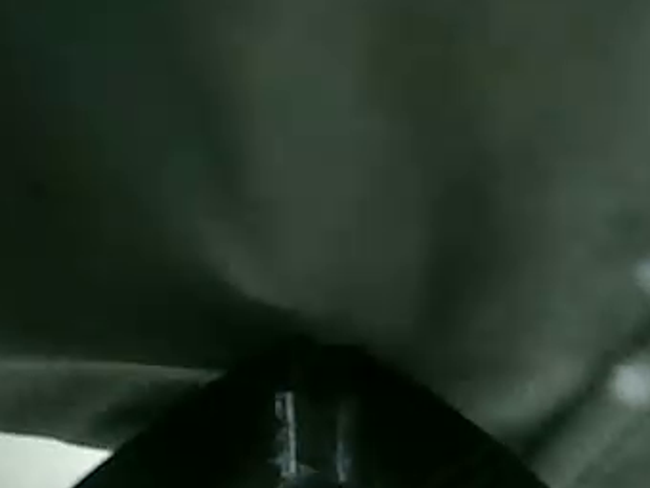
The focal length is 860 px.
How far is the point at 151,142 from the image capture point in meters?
0.124

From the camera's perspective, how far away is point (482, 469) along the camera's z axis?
10.4 centimetres

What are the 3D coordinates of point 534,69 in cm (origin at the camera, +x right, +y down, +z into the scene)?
(2.7, -2.3, 11.2)

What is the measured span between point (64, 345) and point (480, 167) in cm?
7.7

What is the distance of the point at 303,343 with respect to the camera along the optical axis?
5.51 inches

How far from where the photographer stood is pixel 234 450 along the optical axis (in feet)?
0.358

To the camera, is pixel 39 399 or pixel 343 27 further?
pixel 39 399

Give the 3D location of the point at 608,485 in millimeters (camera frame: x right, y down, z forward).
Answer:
(50, 42, 148)

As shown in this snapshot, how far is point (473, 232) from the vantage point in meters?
0.127

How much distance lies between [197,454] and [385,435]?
24 millimetres

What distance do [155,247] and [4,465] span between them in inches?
2.59

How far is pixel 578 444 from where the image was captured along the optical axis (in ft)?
0.478

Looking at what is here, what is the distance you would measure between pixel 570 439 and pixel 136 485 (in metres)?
0.078

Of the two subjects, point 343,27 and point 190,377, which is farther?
point 190,377

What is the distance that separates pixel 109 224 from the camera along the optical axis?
5.22 inches

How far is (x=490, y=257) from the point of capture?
12.9 centimetres

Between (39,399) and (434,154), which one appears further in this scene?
(39,399)

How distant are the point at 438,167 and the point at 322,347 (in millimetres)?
37

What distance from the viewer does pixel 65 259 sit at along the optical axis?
137 mm

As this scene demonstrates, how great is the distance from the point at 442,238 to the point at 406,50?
1.18 inches

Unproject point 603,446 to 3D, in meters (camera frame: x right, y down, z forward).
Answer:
(0.047, 0.035, 0.144)
